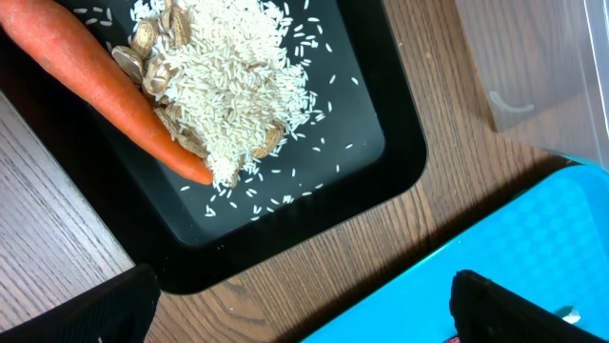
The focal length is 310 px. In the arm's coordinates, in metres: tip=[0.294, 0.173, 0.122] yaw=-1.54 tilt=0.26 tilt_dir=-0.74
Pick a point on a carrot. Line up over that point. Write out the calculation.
Carrot: pixel (41, 25)
Spot straight below the gripper: (272, 172)
Error right in the image: about -0.110 m
Error up in the image: about 0.085 m
Image right, in the arm's axes = (cos(yaw), sin(yaw)) = (cos(-1.54), sin(-1.54)) = (0.031, -1.000)
Image up, in the arm's axes = (-sin(yaw), cos(yaw)) = (1.000, 0.031)
Move = error right * image right + error up * image up = -0.110 * (0.031, -1.000) + 0.085 * (1.000, 0.031) = (0.082, 0.113) m
New position = tip + move = (0.294, 0.173) + (0.082, 0.113) = (0.376, 0.286) m
Length of the move = sqrt(0.082^2 + 0.113^2) = 0.140 m
Lined up to begin with (within 0.02 m)? 0.140 >= 0.02, so no
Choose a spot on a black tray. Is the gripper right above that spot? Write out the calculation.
Black tray: pixel (197, 249)
Spot straight below the gripper: (272, 172)
Error right in the image: about -0.055 m
Error up in the image: about -0.055 m
Image right, in the arm's axes = (cos(yaw), sin(yaw)) = (cos(-1.54), sin(-1.54)) = (0.031, -1.000)
Image up, in the arm's axes = (-sin(yaw), cos(yaw)) = (1.000, 0.031)
Move = error right * image right + error up * image up = -0.055 * (0.031, -1.000) + (-0.055) * (1.000, 0.031) = (-0.057, 0.053) m
New position = tip + move = (0.294, 0.173) + (-0.057, 0.053) = (0.237, 0.226) m
Length of the move = sqrt((-0.057)^2 + 0.053^2) = 0.078 m
Lined up (within 0.02 m)? 0.078 >= 0.02, so no
